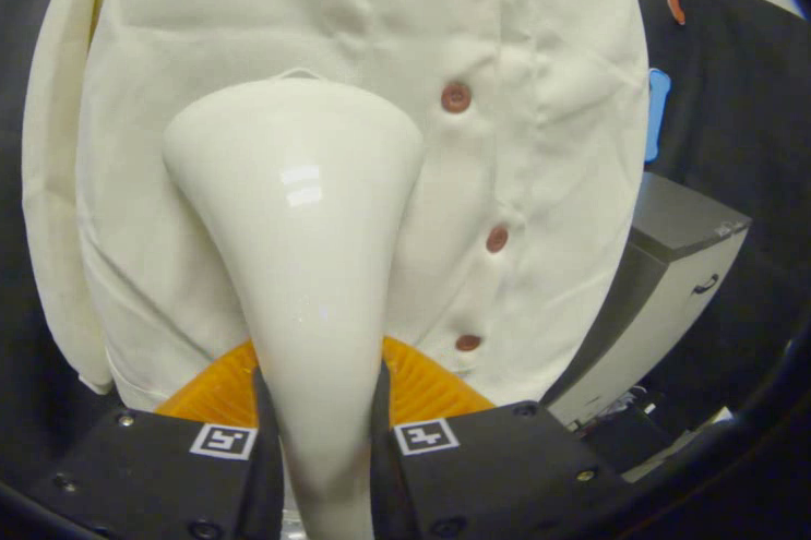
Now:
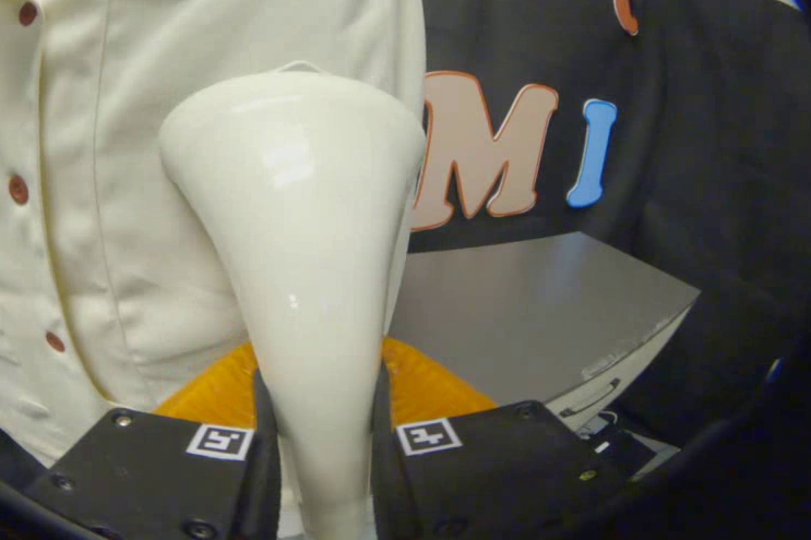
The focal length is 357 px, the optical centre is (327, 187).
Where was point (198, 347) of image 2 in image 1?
[586, 105]
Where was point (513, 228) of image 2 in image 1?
hidden
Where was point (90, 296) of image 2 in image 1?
[518, 42]
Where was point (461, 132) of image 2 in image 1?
hidden
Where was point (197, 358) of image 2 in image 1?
[582, 118]
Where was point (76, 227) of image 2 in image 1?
out of view
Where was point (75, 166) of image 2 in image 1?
out of view
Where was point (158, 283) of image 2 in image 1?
[570, 43]
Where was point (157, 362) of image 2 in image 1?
[557, 120]
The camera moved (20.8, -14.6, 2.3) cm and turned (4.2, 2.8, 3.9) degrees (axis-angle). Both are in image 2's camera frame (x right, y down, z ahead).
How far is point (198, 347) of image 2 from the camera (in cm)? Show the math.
Match in image 1: (586, 105)
Lens distortion: too large to triangulate
Depth ≈ 15.6 cm
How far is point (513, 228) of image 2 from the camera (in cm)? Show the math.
Match in image 1: hidden, so can't triangulate
Depth ≈ 69.2 cm
